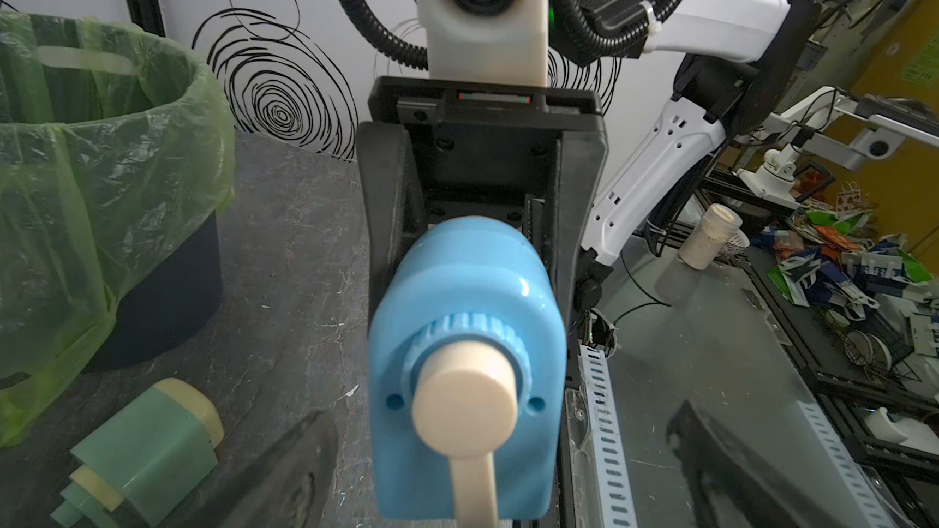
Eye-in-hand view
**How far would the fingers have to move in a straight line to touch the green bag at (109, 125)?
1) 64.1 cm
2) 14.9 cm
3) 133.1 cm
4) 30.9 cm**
4)

